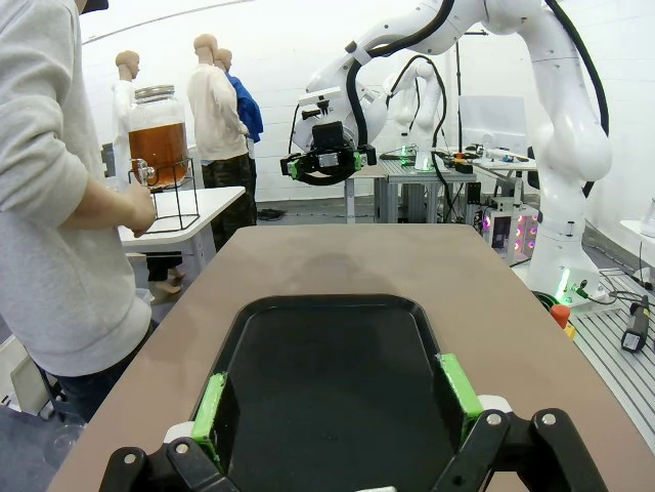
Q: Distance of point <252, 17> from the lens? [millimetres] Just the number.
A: 3139
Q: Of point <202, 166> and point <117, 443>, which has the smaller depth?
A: point <117, 443>
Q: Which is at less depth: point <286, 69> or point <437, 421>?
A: point <437, 421>
